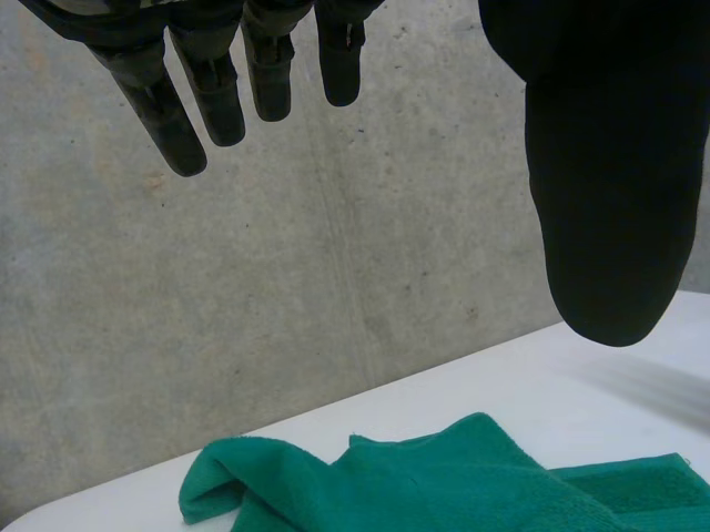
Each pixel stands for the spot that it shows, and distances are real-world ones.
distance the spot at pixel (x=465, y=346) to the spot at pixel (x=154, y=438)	0.538m.
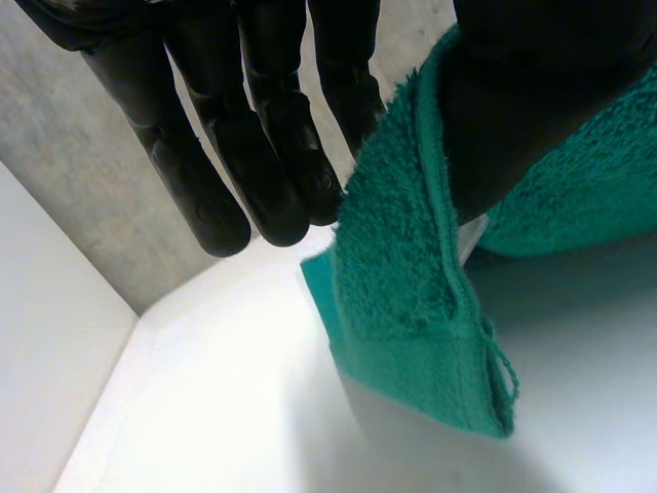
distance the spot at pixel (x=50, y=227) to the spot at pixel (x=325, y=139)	0.453m.
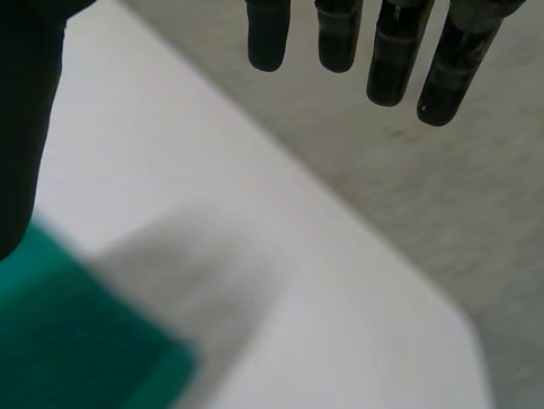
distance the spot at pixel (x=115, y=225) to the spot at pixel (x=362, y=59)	0.378m.
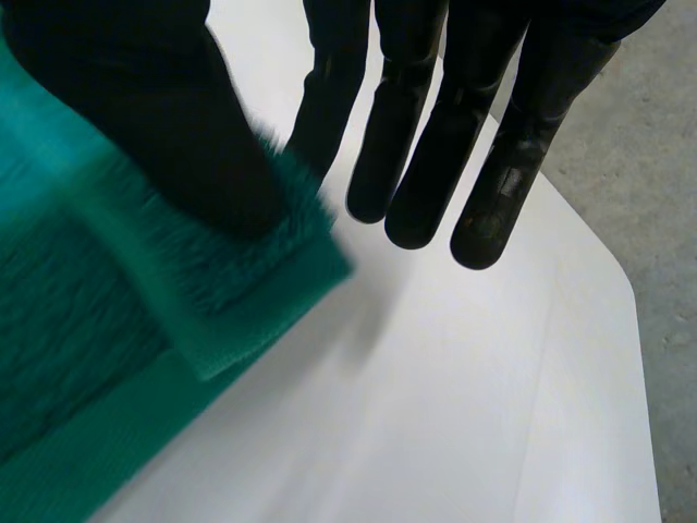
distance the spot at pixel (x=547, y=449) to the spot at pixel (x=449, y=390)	0.078m.
